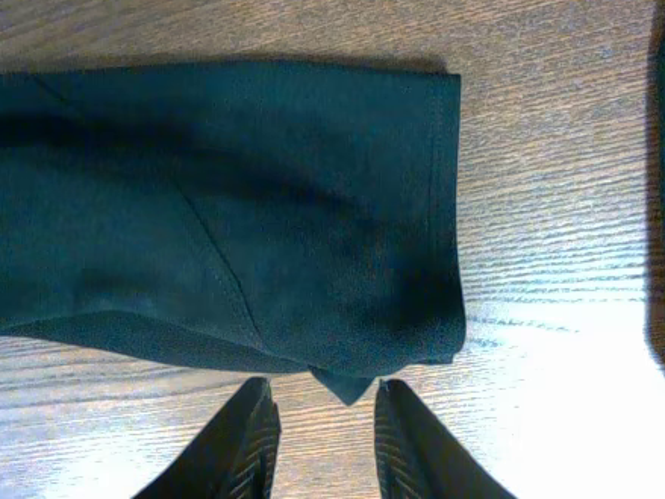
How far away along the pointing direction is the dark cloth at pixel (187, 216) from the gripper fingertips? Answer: 12.1 cm
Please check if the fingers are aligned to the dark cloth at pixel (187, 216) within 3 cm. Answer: No
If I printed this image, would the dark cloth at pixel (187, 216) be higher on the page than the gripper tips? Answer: Yes
